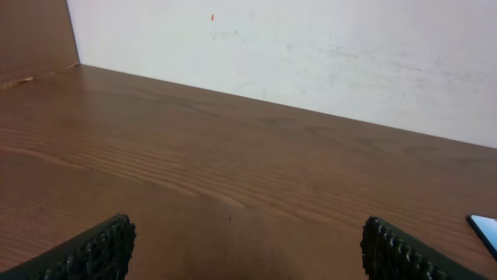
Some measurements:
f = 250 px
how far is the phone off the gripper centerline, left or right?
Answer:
Right: 32.5 cm.
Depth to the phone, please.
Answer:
Approximately 34.8 cm.
